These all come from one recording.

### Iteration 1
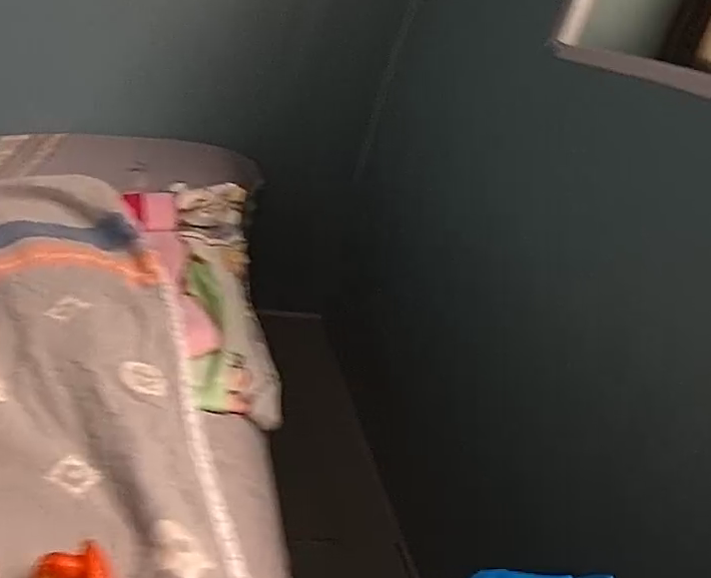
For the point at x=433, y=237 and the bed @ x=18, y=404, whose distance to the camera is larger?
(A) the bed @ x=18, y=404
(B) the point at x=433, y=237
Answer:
B
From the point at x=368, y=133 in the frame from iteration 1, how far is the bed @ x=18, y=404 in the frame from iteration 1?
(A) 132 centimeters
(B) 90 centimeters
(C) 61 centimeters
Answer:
A
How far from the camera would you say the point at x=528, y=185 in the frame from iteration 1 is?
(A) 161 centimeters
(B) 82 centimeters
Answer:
B

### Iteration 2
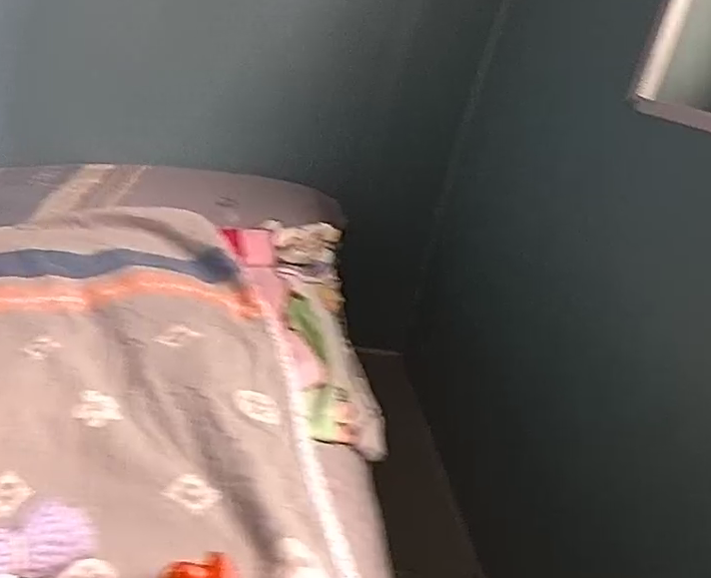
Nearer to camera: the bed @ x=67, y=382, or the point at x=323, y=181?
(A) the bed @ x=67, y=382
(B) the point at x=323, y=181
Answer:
A
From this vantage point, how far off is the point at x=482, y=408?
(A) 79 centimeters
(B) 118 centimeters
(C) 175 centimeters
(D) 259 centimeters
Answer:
B

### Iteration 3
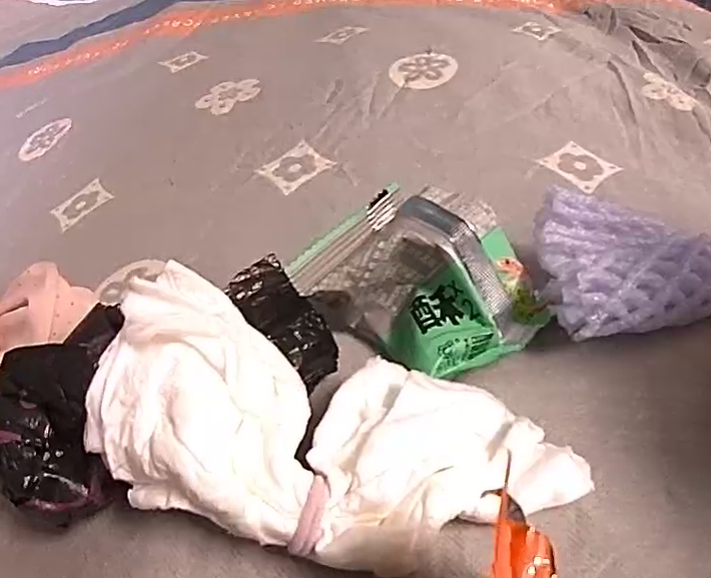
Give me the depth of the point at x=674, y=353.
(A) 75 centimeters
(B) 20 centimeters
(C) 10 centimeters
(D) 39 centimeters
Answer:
B
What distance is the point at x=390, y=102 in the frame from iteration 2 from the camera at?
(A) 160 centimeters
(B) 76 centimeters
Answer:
A
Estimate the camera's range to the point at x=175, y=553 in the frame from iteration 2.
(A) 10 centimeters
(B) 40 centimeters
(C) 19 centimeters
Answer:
B
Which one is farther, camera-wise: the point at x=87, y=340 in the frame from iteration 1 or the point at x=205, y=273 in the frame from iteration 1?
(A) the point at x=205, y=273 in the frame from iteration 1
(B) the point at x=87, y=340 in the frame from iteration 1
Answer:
A
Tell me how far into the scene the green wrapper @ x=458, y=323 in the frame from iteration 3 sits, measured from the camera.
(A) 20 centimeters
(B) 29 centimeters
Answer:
A
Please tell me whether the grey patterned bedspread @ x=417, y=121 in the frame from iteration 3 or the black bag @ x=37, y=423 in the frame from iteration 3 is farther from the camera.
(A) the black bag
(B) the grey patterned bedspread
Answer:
B
